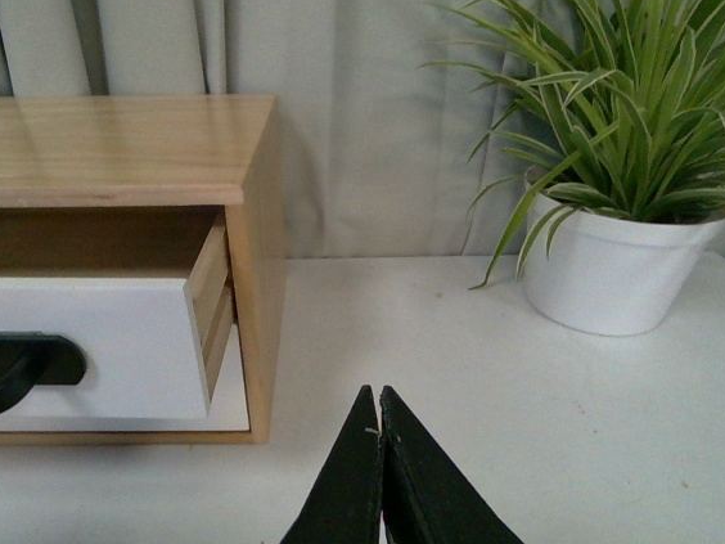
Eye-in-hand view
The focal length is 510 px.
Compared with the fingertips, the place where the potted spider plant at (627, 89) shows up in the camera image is higher.
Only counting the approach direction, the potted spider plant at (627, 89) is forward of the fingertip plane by 331 millimeters.
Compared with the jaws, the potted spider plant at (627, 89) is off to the right.
